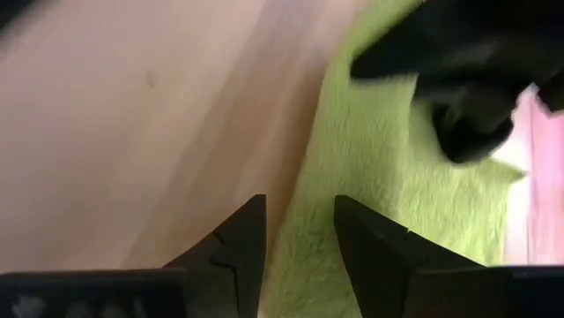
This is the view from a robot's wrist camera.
Q1. Who's farther from the camera here, the point at 371,35 or the point at 464,211?
A1. the point at 464,211

Q2. From where this photo was taken, how far away is the point at 223,124? A rough figure will do. Write numbers in words.
A2. one hundred thirty-two millimetres

Q3. So how far away from us is the point at 225,38 in this picture? A rough figure will do. Write numbers in words.
A3. one hundred forty-three millimetres

Q4. depth of the point at 458,128 relative to the point at 21,137, how much more
A rough figure will do. Write numbers in words.
A4. ninety-three millimetres

Q5. Work out how far the point at 458,128 is from the point at 170,63. A rough figure will do. Write numbers in words.
A5. one hundred seventy-eight millimetres

Q6. Does the gap between the lens and the point at 170,63 exceed 300 millimetres?
A6. nope

Q7. How far is it from the point at 225,38 over to the point at 464,211? A rough figure will do. Write numbers in words.
A7. one hundred ninety-five millimetres

